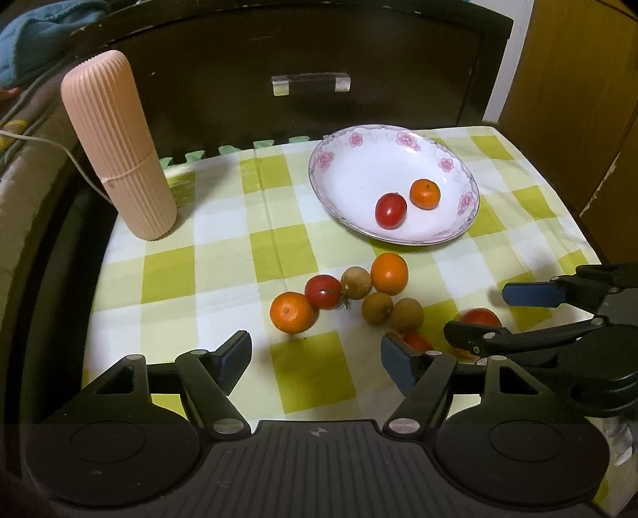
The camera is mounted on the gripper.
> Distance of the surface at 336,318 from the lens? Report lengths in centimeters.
I'd say 23.9 cm.
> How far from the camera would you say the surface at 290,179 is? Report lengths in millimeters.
That's 319 mm.
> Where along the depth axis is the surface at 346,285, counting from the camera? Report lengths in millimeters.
237 mm or so.
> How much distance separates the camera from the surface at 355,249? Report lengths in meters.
That's 0.275 m.
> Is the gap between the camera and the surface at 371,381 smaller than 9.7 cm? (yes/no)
no
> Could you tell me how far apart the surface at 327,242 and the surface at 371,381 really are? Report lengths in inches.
Close to 5.2 in.
